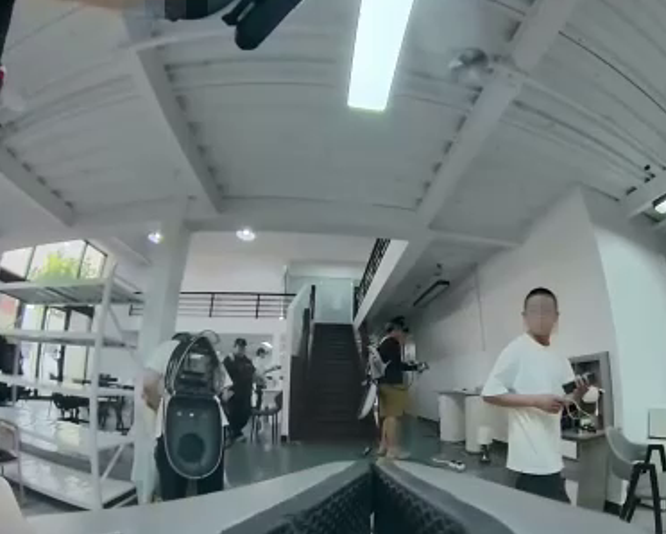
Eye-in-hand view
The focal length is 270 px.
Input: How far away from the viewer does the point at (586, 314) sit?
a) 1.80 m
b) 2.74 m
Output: a)
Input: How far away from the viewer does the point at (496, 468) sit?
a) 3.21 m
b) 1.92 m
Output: b)
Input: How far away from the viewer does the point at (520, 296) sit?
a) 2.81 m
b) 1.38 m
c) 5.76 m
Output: a)
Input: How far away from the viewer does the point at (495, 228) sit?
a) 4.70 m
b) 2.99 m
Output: b)
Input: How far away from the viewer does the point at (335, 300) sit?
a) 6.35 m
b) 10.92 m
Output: a)
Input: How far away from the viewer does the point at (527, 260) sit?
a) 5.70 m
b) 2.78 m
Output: b)
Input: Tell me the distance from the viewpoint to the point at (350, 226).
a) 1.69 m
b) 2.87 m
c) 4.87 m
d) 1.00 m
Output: b)
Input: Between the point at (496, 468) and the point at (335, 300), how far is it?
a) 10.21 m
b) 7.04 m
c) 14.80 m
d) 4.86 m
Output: d)
